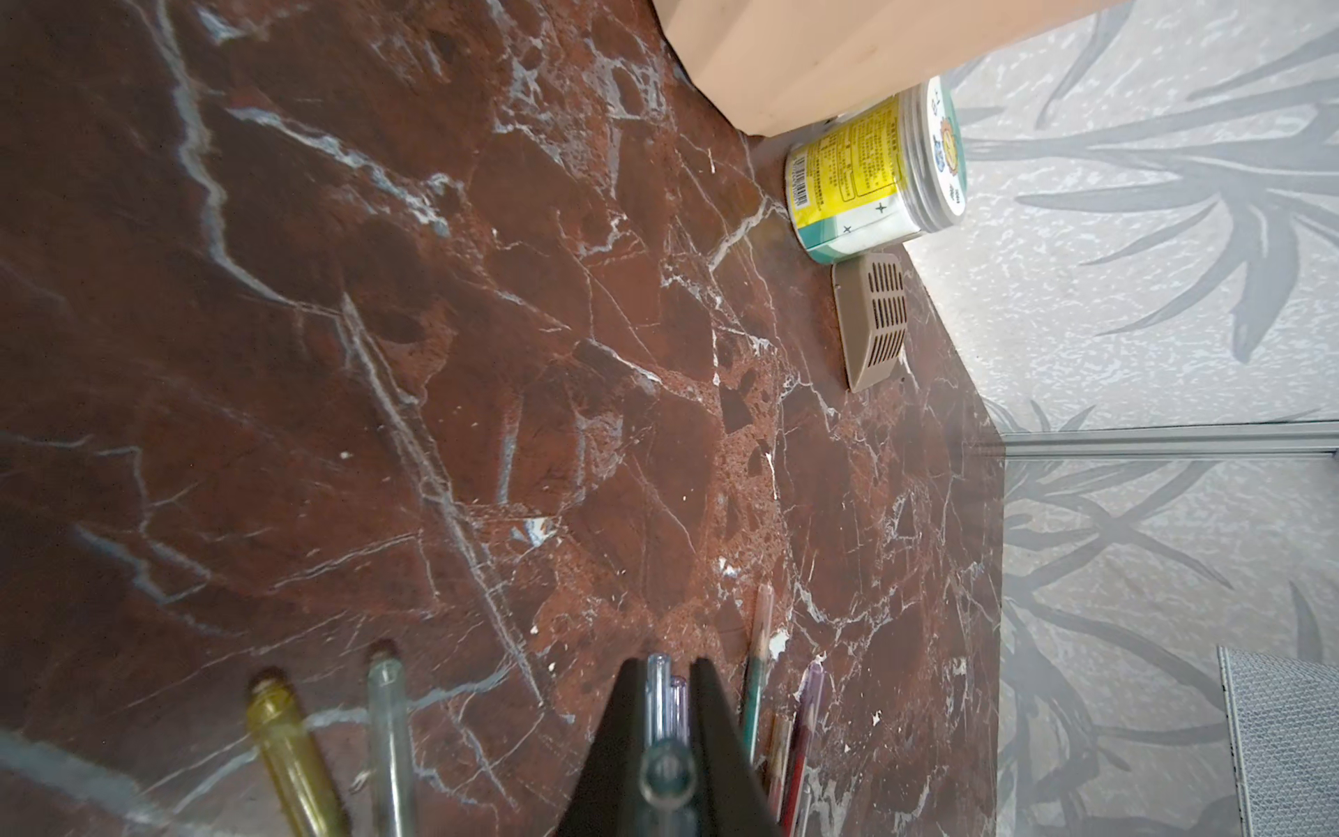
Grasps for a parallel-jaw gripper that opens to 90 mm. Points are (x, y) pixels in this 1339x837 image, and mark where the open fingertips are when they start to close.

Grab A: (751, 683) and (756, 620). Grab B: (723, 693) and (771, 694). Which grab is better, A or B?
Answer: B

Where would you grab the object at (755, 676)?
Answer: [[726, 639], [778, 670]]

